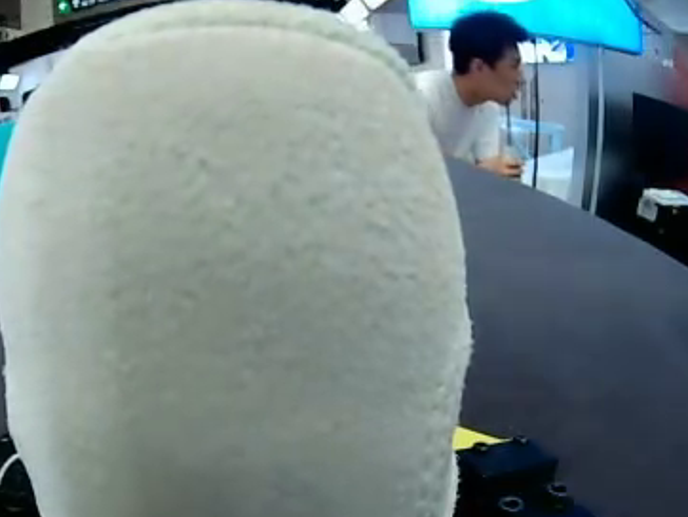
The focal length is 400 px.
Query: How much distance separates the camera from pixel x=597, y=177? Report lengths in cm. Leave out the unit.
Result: 155
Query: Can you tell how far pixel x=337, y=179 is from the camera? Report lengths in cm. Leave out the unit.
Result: 4
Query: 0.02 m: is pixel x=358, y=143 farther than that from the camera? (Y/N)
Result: Y
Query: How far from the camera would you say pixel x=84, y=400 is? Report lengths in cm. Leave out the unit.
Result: 3
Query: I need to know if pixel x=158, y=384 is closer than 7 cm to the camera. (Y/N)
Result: Y
